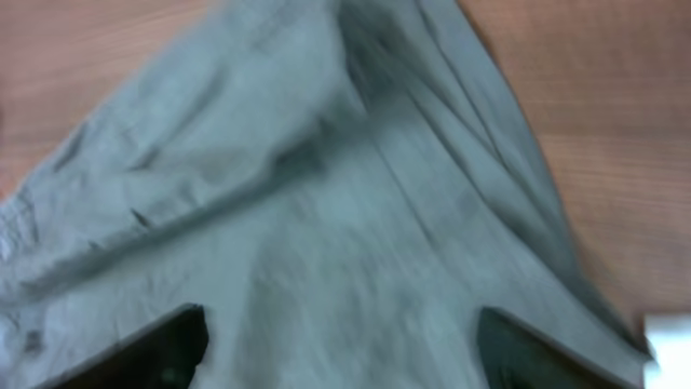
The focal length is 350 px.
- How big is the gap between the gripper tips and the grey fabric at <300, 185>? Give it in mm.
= 134
